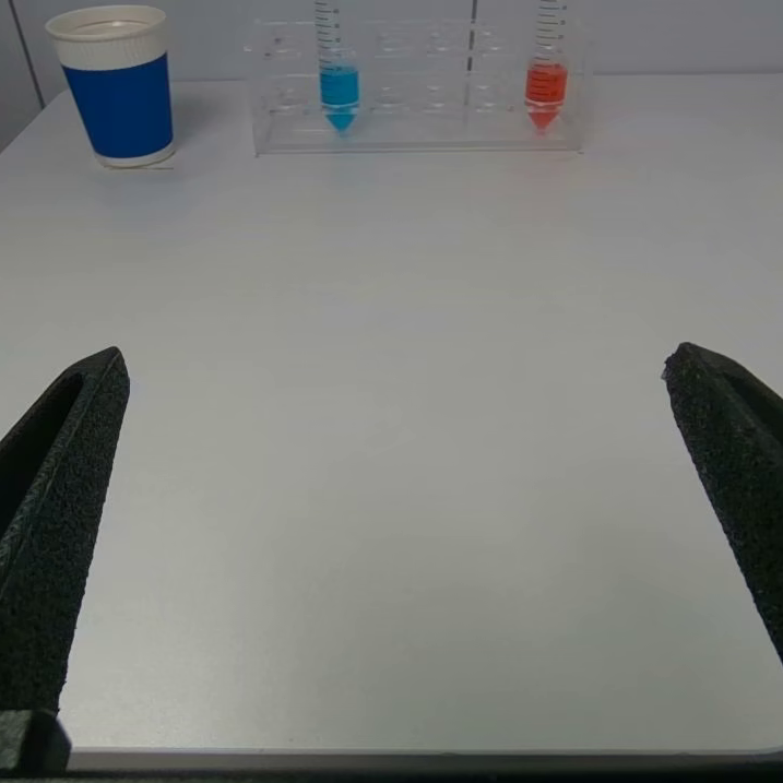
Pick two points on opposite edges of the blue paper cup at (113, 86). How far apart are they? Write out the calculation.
True size ≈ 6.5 cm
Endpoints: (71, 90), (168, 83)
Apparent size = √((168 - 71)² + (90 - 83)²) = 97 px
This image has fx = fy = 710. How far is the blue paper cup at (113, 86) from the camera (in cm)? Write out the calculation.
Distance from the camera = focal length · true size / apparent size = 710 · 6.5 / 97 = 47.6 cm
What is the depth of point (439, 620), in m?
0.235
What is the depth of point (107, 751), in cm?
20.8
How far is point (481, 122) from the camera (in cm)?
52.6
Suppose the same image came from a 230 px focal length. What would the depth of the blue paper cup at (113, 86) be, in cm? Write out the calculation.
Distance from the camera = focal length · true size / apparent size = 230 · 6.5 / 97 = 15.4 cm
